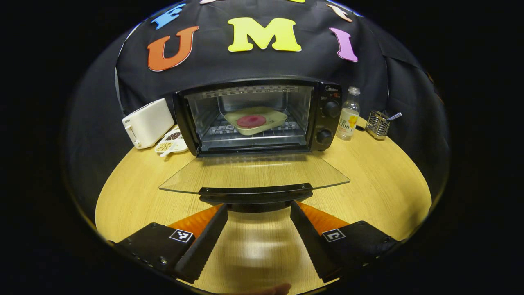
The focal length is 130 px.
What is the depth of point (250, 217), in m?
0.181
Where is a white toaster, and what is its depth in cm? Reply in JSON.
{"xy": [155, 115], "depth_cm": 35.6}
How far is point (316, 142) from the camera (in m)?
0.266
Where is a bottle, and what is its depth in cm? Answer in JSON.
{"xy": [350, 113], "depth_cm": 28.6}
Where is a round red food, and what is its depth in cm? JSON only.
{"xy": [251, 121], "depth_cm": 32.3}
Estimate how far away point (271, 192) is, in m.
0.141
